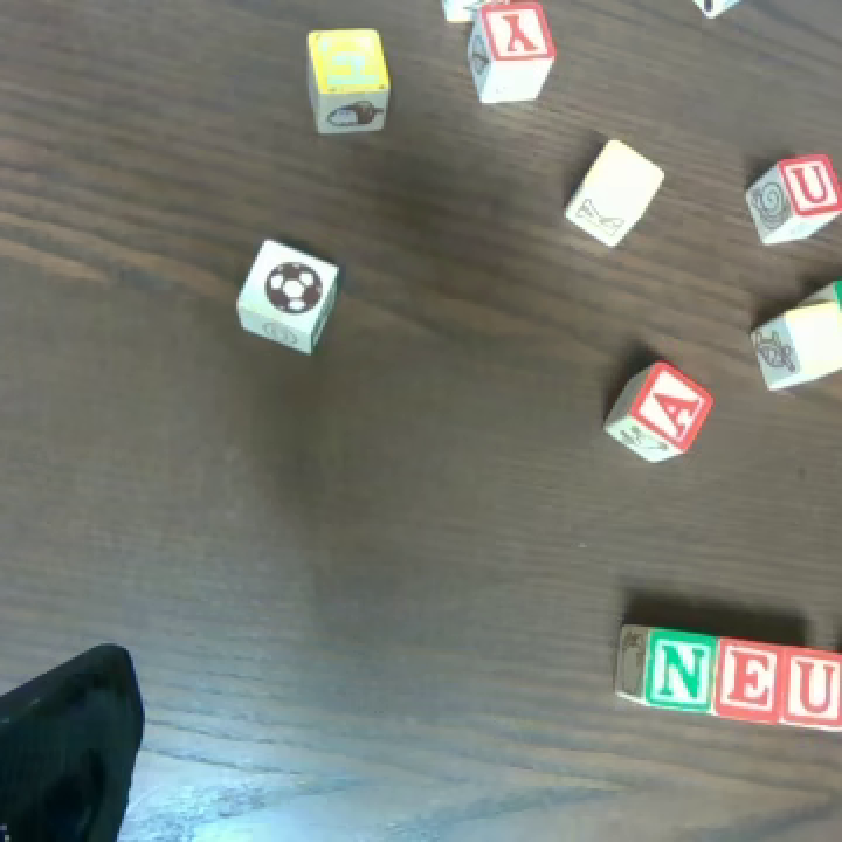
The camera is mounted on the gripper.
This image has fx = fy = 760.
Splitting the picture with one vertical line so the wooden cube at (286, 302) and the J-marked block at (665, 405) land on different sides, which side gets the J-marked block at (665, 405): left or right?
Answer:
Right.
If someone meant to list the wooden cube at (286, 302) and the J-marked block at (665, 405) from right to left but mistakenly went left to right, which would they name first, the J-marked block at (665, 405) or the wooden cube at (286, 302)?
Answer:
The wooden cube.
